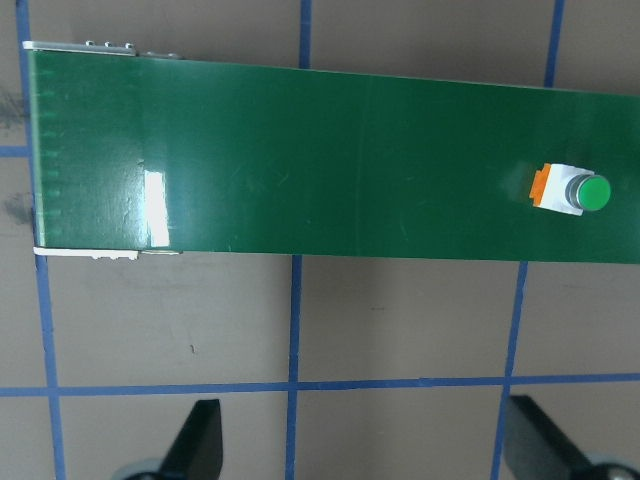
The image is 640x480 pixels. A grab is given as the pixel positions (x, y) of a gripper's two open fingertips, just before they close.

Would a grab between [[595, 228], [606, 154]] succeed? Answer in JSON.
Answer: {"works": false, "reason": "slips"}

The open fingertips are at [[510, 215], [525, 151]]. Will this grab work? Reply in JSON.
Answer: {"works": false, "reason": "misses"}

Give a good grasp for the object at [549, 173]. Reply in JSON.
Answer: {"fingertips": [[561, 226], [573, 151]]}

